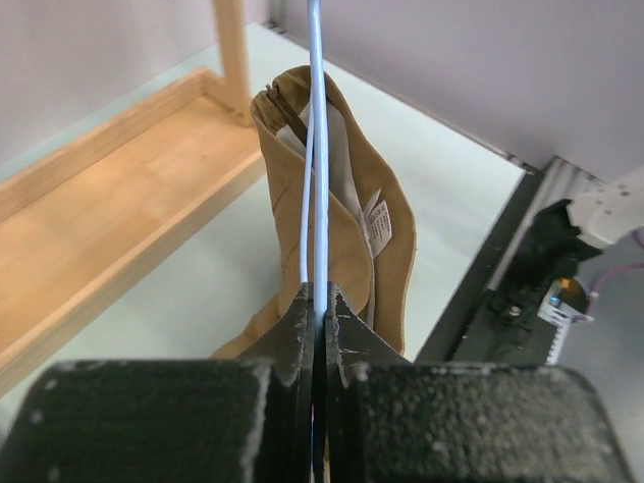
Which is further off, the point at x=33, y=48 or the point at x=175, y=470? point at x=33, y=48
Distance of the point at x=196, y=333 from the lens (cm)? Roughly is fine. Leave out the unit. 53
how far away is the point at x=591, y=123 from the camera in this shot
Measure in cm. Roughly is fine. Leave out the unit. 73
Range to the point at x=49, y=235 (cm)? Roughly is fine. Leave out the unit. 58
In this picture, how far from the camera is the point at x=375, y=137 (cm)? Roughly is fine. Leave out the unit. 78
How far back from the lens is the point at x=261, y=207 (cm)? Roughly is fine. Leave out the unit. 66
